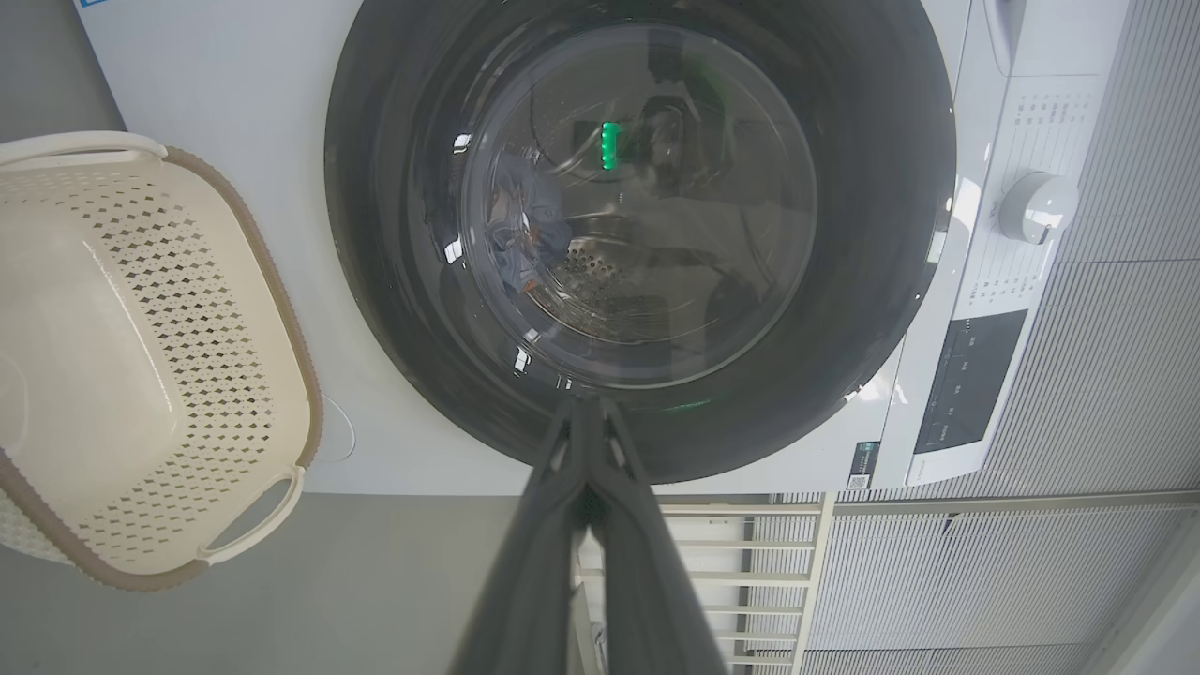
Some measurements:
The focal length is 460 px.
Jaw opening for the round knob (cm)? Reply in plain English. From the image, the width of the round knob is estimated at 5.4 cm.
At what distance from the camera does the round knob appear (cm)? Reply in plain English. Along the camera's viewing axis, the round knob is 35.0 cm out.
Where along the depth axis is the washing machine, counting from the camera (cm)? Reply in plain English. The washing machine sits 37.4 cm from the camera.
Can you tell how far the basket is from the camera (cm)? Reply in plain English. In this image, the depth of the basket is roughly 41.3 cm.
